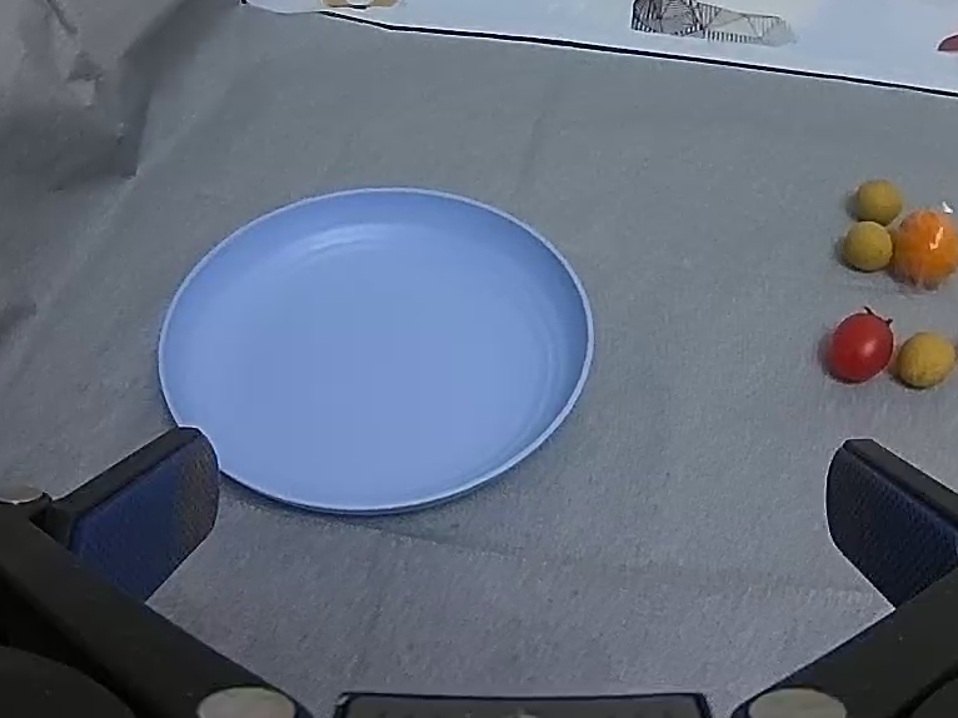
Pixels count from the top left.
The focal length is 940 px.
> Quick one: the plate near <369, 350> narrower than 3 inches? Reply YES or NO.
NO.
> left or right: which way does the plate near <369, 350> go to reach the small yellow fruit near <924, 355>?
Right.
